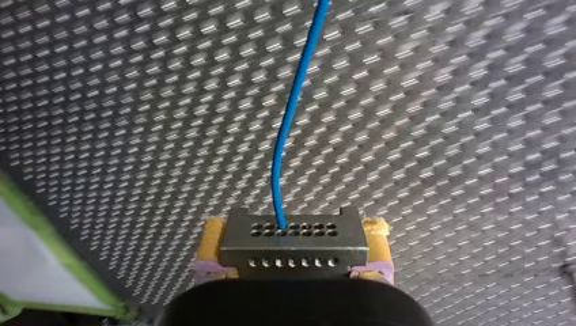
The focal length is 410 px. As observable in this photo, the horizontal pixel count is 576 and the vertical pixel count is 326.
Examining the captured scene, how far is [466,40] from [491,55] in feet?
0.056

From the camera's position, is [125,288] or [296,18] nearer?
[296,18]

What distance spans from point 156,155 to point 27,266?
38.8 cm

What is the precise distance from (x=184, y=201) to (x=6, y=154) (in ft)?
0.643

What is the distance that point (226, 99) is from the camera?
0.308m

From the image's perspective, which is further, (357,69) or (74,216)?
(74,216)

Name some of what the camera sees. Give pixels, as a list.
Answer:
- blue cable (285, 136)
- connector (292, 245)

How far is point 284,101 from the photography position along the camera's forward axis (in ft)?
0.969

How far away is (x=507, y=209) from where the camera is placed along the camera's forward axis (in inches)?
12.31

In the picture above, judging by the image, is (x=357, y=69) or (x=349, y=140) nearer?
(x=357, y=69)

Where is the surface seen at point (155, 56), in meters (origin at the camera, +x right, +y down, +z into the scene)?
(-0.097, -0.085, 0.297)

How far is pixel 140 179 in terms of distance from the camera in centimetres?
39.9

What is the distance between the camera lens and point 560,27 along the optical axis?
22.0 cm

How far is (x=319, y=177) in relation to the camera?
33.8 centimetres

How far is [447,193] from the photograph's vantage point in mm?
316

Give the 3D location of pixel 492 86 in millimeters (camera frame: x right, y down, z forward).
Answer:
(124, -54, 251)

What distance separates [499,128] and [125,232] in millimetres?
395

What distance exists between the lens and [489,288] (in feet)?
1.246
